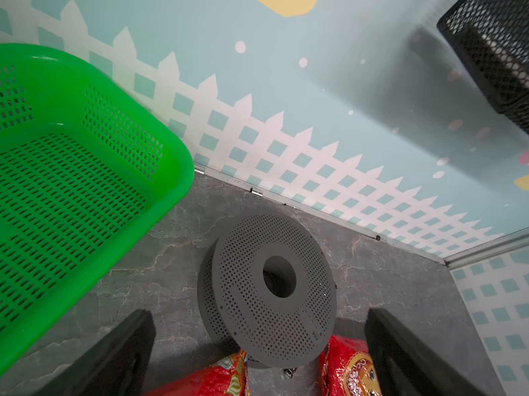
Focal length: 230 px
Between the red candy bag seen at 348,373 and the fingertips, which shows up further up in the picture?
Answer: The fingertips.
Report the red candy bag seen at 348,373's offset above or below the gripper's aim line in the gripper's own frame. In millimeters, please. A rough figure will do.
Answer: 256 millimetres down.
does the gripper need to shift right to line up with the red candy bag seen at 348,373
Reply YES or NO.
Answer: YES.
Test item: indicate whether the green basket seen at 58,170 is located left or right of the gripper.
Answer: Left.
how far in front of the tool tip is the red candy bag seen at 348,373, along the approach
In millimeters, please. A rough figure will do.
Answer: 111 millimetres.
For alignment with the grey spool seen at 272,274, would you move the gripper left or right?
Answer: Right.
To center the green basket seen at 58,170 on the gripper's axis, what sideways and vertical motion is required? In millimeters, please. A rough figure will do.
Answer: 275 millimetres left; 24 millimetres down.
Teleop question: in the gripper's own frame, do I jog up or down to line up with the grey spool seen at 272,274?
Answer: Down.
